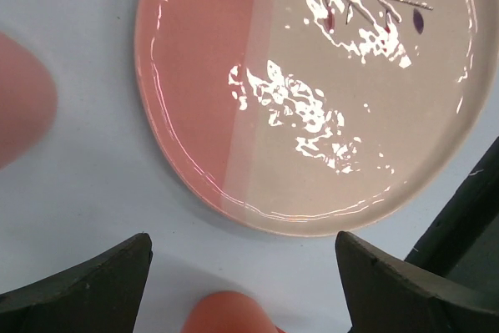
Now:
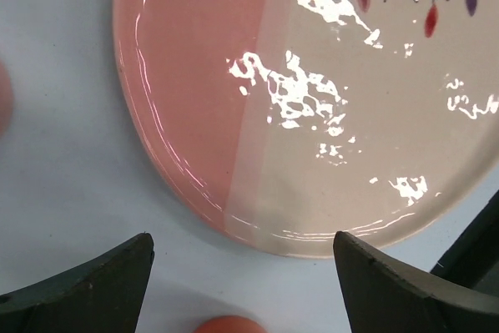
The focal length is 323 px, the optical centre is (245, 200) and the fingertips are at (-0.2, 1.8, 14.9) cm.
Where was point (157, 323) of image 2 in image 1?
[162, 296]
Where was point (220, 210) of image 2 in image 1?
[217, 194]
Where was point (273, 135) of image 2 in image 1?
[260, 131]
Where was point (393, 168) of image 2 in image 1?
[363, 159]
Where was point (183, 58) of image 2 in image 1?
[188, 70]
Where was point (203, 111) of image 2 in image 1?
[203, 111]
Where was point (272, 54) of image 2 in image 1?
[257, 65]
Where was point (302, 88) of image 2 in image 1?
[282, 92]
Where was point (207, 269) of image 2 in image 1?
[207, 247]
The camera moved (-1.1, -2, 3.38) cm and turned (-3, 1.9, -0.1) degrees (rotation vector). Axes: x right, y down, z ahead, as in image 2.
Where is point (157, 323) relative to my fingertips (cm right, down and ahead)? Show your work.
In image 1: (162, 296)
Lens distortion: small
Without the rotation = (162, 296) rotated by (3, -1.9, 0.1) degrees = (152, 278)
Shift in y = 278 - 323 = -45 px
Pixels from centre = 278 - 200 = 78 px
Depth = (focal length × move down - pixels from centre × move ahead) / shift = (323 × (-2) - 78 × 3.38) / (-45) = (-646 - 263.64) / (-45) = -909.64 / (-45) = 20.2 cm
Right of the camera = (x - centre x) × depth / focal length = (157 - 245) × 20.2 / 323 = -5.5 cm
Down from the camera = (y - centre y) × depth / focal length = (323 - 200) × 20.2 / 323 = 7.7 cm
Offset = (right, down, depth) - fingertips = (-5.5, 7.7, 20.2) - (-0.2, 1.8, 14.9) = (-5.3, 5.9, 5.3) cm
Would closing now pinch that exact spot? no
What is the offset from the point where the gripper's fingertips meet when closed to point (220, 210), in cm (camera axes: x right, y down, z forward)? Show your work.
In image 1: (217, 194)
Lens distortion: small
Without the rotation = (217, 194) rotated by (3, -1.9, 0.1) degrees = (206, 177)
Shift in y = 177 - 210 = -33 px
Pixels from centre = 177 - 200 = -23 px
Depth = (focal length × move down - pixels from centre × move ahead) / shift = (323 × (-2) - (-23) × 3.38) / (-33) = (-646 - (-77.74)) / (-33) = -568.26 / (-33) = 17.2 cm
Right of the camera = (x - centre x) × depth / focal length = (220 - 245) × 17.2 / 323 = -1.3 cm
Down from the camera = (y - centre y) × depth / focal length = (210 - 200) × 17.2 / 323 = 0.5 cm
Offset = (right, down, depth) - fingertips = (-1.3, 0.5, 17.2) - (-0.2, 1.8, 14.9) = (-1.1, -1.3, 2.3) cm
Would closing now pinch that exact spot? no
